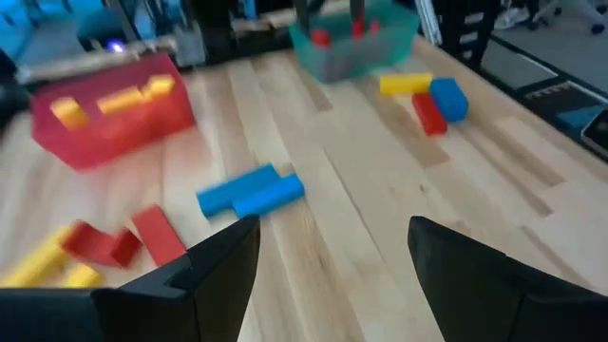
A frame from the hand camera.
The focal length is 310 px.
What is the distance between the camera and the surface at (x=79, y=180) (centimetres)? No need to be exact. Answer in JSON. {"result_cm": 39}
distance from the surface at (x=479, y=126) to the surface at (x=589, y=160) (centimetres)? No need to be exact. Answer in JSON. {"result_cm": 12}
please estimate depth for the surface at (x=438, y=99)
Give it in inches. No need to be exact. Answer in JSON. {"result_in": 16}
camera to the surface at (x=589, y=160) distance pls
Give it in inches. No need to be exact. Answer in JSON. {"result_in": 13}
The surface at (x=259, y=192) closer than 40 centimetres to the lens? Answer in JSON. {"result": true}
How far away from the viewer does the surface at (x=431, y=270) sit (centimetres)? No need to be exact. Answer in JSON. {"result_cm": 9}
